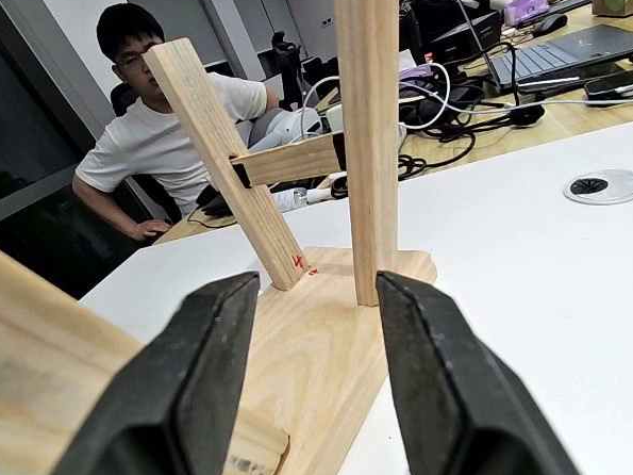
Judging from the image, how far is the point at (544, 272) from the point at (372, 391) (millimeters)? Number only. 153
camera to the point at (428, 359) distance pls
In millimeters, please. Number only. 61
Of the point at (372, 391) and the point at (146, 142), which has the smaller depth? point at (372, 391)
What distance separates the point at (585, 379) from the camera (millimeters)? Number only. 163
